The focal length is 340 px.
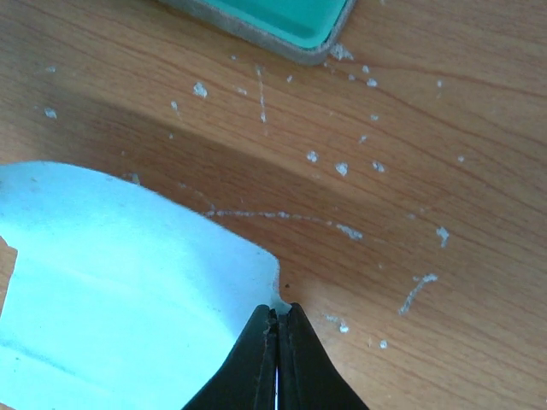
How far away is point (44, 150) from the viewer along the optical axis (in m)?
0.144

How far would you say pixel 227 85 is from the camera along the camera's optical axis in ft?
0.432

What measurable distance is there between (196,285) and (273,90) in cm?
8.4

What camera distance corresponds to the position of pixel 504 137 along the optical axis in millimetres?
120

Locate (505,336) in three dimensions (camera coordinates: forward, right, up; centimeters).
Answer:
(12.5, 8.8, -5.1)

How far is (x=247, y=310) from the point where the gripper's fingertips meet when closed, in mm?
38

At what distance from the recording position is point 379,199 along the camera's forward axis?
0.127 metres

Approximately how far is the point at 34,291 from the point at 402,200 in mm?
163

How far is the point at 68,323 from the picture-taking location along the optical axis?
0.148m

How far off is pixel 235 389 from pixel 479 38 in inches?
5.36

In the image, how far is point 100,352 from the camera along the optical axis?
0.148m

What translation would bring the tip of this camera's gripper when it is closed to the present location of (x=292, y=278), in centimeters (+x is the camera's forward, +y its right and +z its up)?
(3.9, 0.6, 0.2)

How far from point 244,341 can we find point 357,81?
0.329 feet

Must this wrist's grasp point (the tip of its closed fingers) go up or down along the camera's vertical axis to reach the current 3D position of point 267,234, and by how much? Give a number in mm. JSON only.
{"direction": "up", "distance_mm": 20}

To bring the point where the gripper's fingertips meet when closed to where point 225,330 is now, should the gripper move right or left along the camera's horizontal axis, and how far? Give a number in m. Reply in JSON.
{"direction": "left", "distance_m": 0.021}

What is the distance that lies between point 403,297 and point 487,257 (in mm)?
34

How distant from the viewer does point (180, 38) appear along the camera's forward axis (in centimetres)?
13.3

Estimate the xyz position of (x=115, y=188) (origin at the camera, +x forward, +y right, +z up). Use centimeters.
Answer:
(13.4, -6.3, 0.6)

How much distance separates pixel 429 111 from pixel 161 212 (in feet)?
0.360

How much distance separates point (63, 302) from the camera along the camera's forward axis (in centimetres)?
14.8

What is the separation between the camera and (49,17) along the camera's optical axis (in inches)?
5.47

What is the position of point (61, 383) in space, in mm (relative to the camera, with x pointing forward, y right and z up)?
(152, -97, -82)
